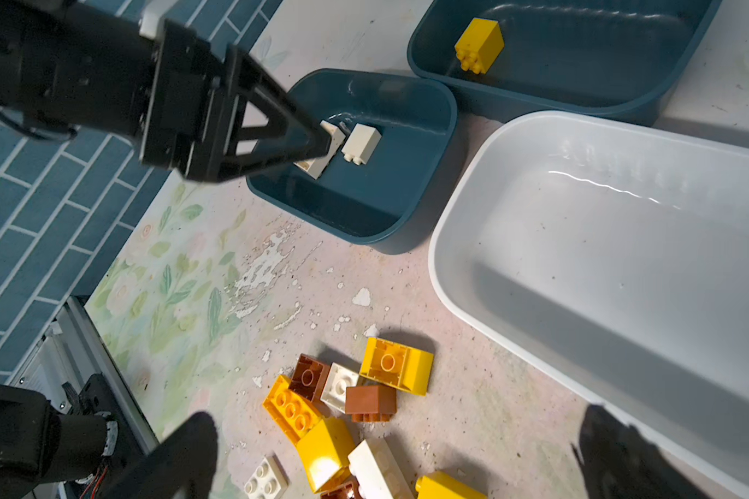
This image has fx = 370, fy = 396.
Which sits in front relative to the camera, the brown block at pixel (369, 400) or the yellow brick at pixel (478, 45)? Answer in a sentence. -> The brown block is nearer.
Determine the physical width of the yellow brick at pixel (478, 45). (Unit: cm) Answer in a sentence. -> My estimate is 4.4cm.
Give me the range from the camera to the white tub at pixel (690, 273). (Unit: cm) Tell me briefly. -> Around 25.5cm.
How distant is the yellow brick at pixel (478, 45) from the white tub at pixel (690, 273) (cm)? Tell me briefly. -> About 26.3cm apart.
